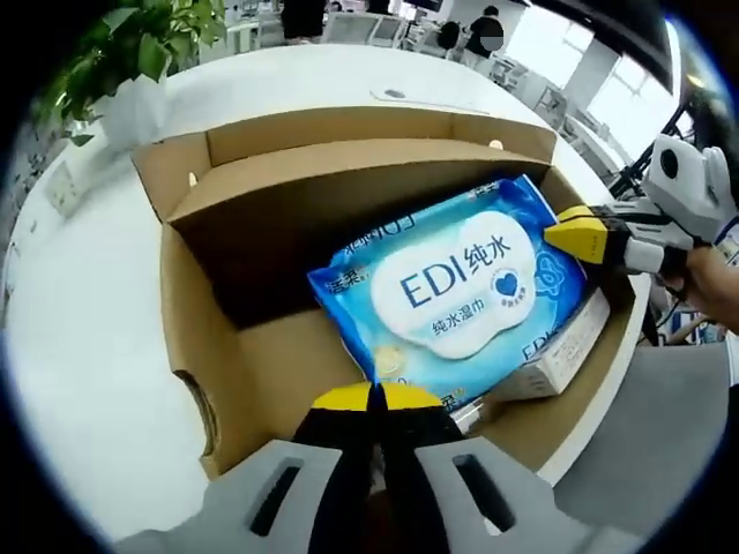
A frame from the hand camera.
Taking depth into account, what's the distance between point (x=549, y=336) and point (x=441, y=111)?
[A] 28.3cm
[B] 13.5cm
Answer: [A] 28.3cm
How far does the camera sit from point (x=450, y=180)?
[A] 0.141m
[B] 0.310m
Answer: [A] 0.141m
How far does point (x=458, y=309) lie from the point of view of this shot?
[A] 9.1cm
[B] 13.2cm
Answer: [B] 13.2cm
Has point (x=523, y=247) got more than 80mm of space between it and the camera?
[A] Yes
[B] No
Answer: [A] Yes
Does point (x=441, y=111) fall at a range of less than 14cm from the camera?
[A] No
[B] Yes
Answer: [A] No
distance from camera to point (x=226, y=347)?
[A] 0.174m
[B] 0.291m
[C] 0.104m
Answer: [C] 0.104m
